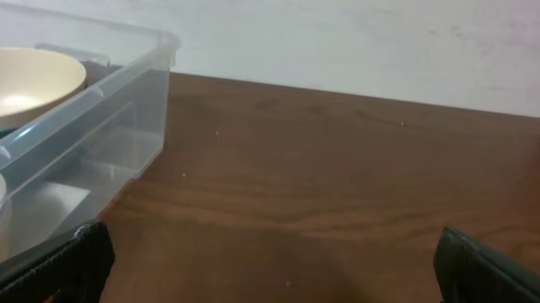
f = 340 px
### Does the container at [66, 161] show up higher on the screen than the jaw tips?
Yes.

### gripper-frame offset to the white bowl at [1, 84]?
It's 30.5 cm to the left, 4.1 cm down and 29.2 cm forward.

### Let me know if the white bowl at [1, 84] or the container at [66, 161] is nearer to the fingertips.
The container — that one's closer.

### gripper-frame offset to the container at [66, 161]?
The fingertips will meet the container at [66, 161] after a gripper-frame move of 14.5 cm to the left, 5.0 cm down and 13.5 cm forward.

